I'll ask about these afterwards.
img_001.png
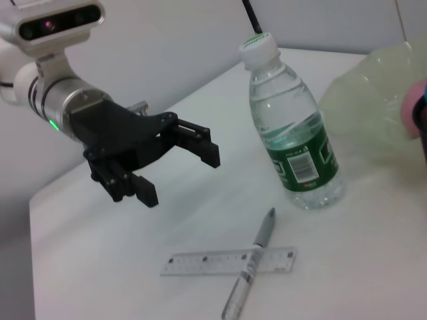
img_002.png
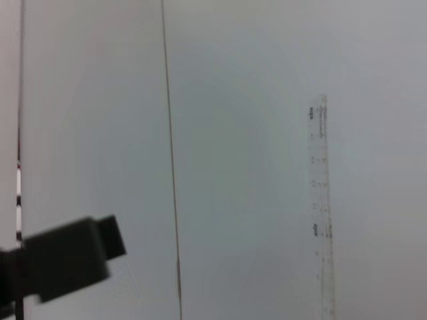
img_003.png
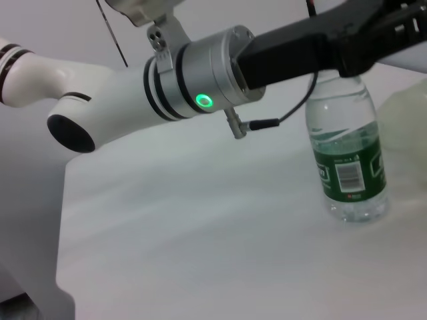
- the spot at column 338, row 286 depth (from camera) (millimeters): 336
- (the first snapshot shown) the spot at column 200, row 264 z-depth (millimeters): 417
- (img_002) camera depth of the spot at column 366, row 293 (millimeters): 376
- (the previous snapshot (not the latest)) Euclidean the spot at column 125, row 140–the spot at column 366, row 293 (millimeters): 390
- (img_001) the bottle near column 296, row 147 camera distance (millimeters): 363
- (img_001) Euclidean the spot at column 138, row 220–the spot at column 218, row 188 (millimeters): 118
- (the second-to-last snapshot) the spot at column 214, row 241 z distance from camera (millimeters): 488
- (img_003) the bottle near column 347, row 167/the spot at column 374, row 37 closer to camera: spot at column 374, row 37
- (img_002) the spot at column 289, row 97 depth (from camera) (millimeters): 435
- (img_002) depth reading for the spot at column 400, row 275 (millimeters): 360
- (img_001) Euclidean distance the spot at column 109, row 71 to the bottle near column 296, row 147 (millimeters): 560
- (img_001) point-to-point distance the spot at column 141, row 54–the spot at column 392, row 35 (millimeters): 476
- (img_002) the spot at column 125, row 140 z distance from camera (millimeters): 605
